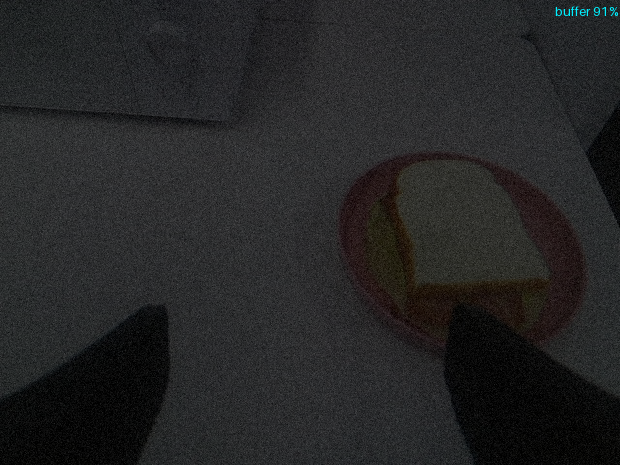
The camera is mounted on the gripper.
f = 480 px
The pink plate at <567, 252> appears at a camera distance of 41.9 centimetres.
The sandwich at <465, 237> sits 29.1 centimetres from the gripper's fingertips.
